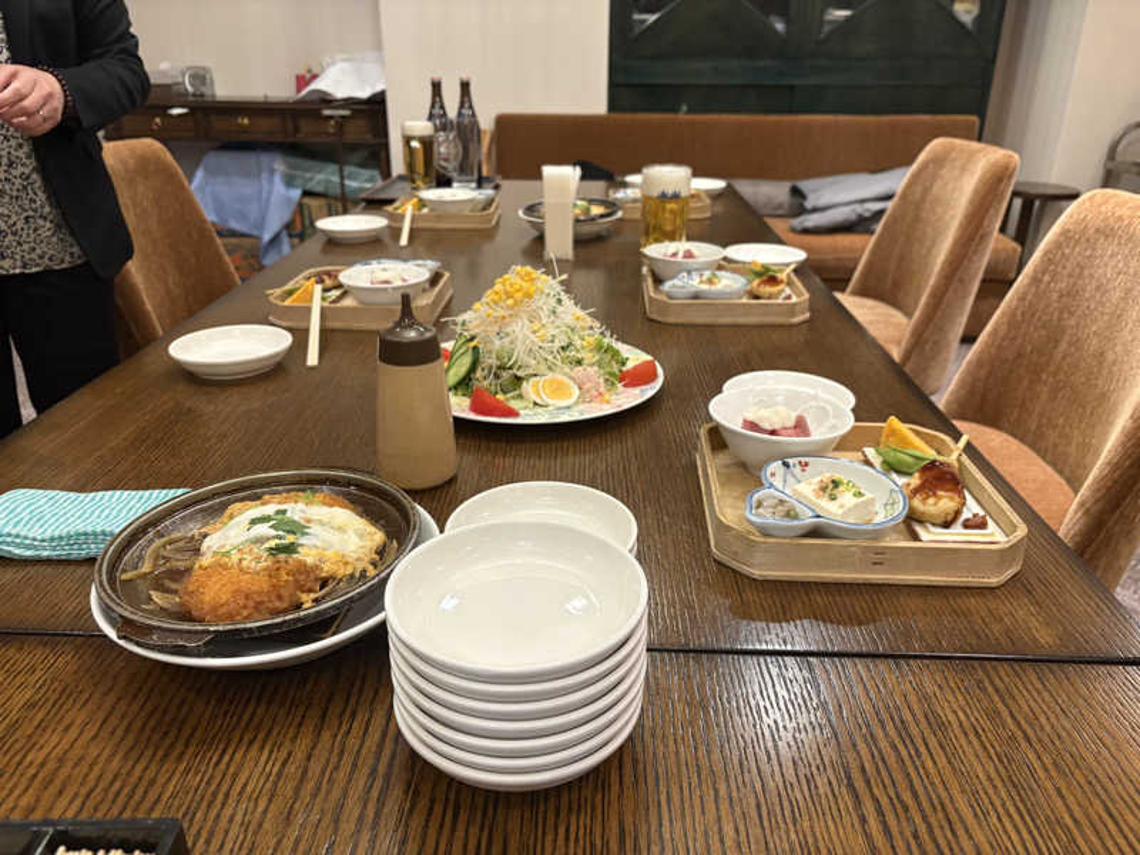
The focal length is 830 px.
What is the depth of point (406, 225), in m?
2.096
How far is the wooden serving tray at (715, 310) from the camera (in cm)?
152.3
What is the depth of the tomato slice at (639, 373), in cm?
118.8
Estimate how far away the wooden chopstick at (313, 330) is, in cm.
136.9
